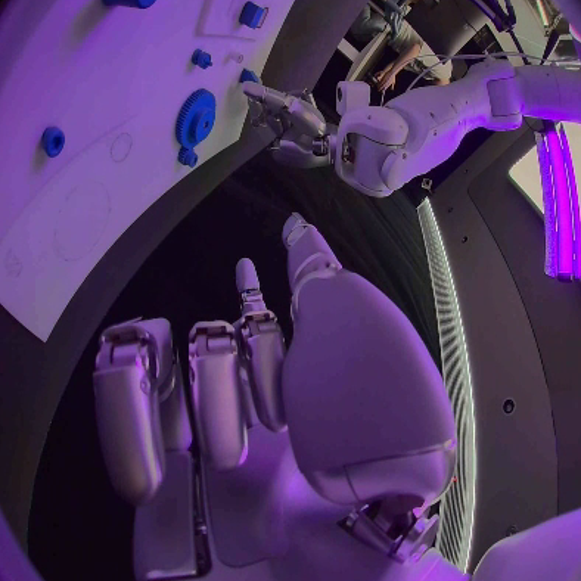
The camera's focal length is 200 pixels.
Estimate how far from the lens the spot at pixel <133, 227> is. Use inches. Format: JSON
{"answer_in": 8.5}
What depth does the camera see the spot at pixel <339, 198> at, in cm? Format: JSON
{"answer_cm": 119.6}
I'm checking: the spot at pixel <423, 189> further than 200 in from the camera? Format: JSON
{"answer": false}
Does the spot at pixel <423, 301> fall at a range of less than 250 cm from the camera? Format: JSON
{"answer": true}
